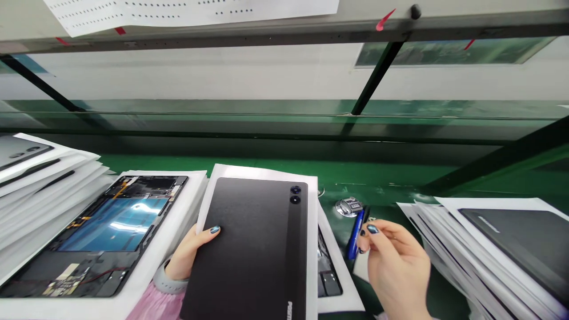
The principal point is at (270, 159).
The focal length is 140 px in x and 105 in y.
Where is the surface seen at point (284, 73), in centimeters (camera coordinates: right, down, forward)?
(17.8, -145.6, 176.5)

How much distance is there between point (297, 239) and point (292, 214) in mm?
42

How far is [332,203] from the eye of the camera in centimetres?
37.4

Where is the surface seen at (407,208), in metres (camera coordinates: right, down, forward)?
(0.330, 0.161, 0.335)

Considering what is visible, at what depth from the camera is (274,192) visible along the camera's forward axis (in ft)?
0.728

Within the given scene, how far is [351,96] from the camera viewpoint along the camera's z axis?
1.850 m

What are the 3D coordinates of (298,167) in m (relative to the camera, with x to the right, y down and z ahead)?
(0.099, 0.043, 0.489)

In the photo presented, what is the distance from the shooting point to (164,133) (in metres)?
0.734

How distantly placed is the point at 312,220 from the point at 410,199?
0.345 m

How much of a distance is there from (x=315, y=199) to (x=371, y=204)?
0.780 ft

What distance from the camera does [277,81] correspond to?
188.5 cm

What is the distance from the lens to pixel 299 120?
2.855 ft

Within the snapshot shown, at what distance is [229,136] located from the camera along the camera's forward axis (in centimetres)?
68.2

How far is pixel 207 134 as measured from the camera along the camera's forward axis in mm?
701

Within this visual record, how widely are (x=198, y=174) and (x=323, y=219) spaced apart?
12.48 inches

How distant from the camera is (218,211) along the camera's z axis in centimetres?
22.3
